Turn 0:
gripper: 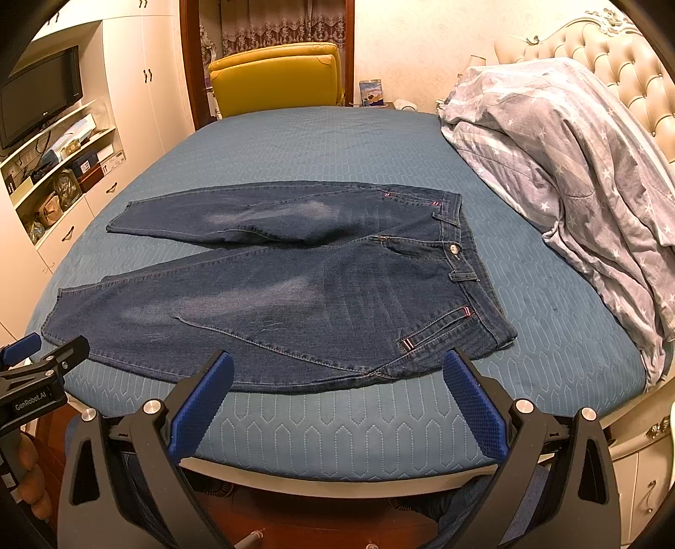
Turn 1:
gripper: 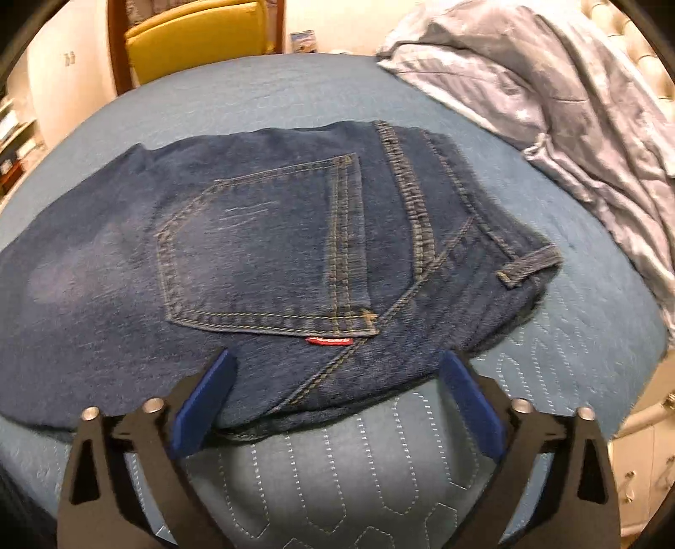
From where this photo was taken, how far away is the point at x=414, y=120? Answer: 34.8 centimetres.
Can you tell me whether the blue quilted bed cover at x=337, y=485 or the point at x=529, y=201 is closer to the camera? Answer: The blue quilted bed cover at x=337, y=485.
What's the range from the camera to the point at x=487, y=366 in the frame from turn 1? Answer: 13.0 centimetres.
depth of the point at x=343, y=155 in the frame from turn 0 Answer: 74.0 centimetres.
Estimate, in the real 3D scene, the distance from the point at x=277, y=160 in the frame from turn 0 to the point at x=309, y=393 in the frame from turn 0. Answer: 67.9 centimetres.
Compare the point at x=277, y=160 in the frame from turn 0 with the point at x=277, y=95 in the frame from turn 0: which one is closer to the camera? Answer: The point at x=277, y=160 in the frame from turn 0.
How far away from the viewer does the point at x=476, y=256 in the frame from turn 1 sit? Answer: 13.2 centimetres.
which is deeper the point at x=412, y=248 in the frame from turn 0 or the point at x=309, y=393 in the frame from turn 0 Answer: The point at x=412, y=248 in the frame from turn 0.
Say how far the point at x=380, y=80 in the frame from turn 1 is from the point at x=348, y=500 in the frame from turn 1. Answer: 78.8 centimetres.
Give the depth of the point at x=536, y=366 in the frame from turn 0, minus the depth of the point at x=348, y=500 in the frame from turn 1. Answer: 19.1 centimetres.
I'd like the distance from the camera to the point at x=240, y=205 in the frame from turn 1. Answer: 14.5 centimetres.
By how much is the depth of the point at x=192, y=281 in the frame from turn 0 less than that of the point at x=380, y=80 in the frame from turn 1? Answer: 16.2 centimetres.
